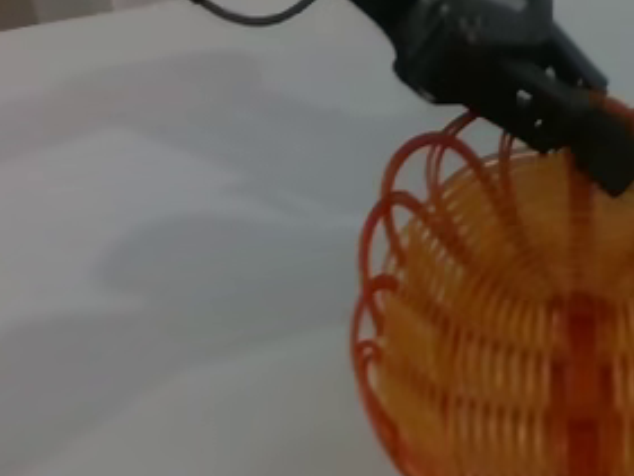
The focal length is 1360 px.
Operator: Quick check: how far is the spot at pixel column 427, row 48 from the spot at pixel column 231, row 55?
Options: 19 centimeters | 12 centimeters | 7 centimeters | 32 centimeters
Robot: 32 centimeters
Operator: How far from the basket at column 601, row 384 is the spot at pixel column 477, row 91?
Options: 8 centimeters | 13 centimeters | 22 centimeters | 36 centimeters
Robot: 8 centimeters
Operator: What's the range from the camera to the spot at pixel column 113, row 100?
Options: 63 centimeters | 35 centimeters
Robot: 63 centimeters
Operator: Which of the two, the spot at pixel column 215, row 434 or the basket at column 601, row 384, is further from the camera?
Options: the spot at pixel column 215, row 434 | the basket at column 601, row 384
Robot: the spot at pixel column 215, row 434
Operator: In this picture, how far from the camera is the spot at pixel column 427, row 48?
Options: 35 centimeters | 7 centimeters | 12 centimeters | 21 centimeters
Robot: 35 centimeters
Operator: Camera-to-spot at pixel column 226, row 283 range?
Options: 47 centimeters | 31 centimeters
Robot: 47 centimeters
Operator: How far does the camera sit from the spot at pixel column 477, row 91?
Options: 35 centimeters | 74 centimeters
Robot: 35 centimeters
